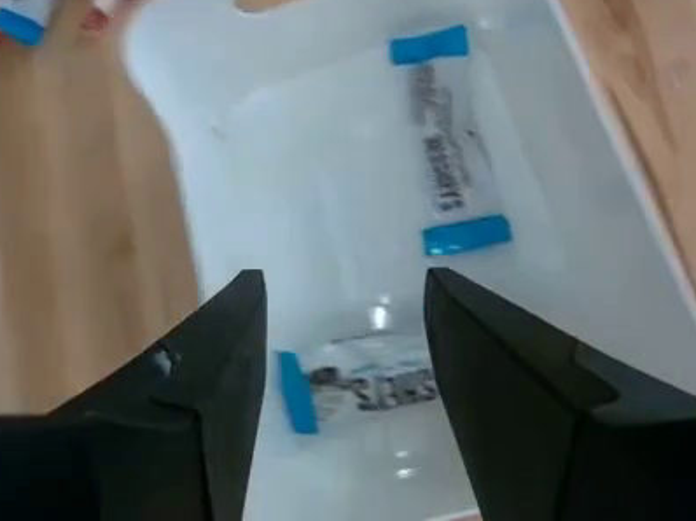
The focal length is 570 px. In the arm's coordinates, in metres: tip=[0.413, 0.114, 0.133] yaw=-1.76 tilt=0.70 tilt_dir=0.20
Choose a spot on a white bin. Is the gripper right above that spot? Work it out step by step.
White bin: pixel (189, 121)
Spot straight below the gripper: (433, 332)
Gap right in the picture: about -0.087 m
Gap up in the picture: about 0.083 m
Picture right, in the arm's axes = (cos(yaw), sin(yaw)) = (cos(-1.76), sin(-1.76)) = (-0.188, -0.982)
Picture up, in the arm's axes = (-sin(yaw), cos(yaw)) = (0.982, -0.188)
Move = gap right * picture right + gap up * picture up = -0.087 * (-0.188, -0.982) + 0.083 * (0.982, -0.188) = (0.098, 0.070) m
Target = tip + move = (0.413, 0.114) + (0.098, 0.070) = (0.511, 0.184) m
Distance to move = sqrt(0.098^2 + 0.070^2) = 0.120 m
Lined up (within 0.02 m)? 0.120 >= 0.02, so no
